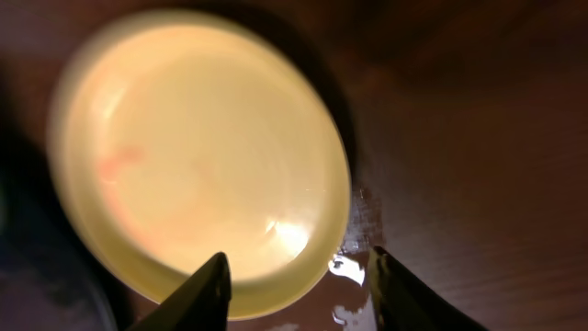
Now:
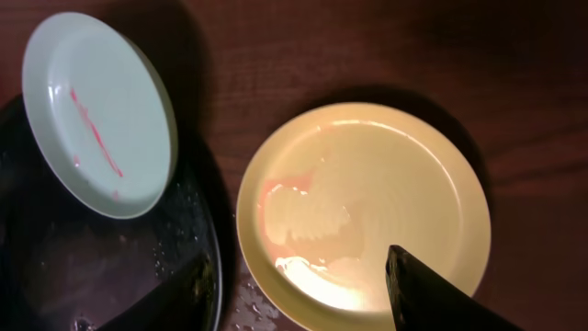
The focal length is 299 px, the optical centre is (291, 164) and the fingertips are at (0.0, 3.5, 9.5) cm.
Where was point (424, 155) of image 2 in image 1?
[240, 66]
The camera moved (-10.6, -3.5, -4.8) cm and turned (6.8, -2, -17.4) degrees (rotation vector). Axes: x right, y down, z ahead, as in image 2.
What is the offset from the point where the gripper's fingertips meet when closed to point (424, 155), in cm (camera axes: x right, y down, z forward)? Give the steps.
Same point in image 1: (240, 66)
Lens distortion: small
Without the rotation = (240, 66) rotated by (-6.8, 2, 17.4) degrees = (277, 95)
Parallax in x = 277 − 424 = -147 px
Pixels from centre = 277 − 291 = -14 px
Depth = (focal length × move right − pixels from centre × move ahead) ÷ parallax = (299 × (-10.6) − (-14) × (-4.8)) ÷ (-147) = (-3169.4 − 67.2) ÷ (-147) = -3236.6 ÷ (-147) = 22.0 cm
Right of the camera = (x − centre x) × depth ÷ focal length = (424 − 291) × 22.0 ÷ 299 = 9.8 cm
Down from the camera = (y − centre y) × depth ÷ focal length = (155 − 164) × 22.0 ÷ 299 = -0.7 cm
From the fingertips = (right, down, depth) − fingertips = (9.8, -0.7, 22.0) − (0.0, 3.5, 9.5) = (9.8, -4.2, 12.5) cm
Between the fingers? no
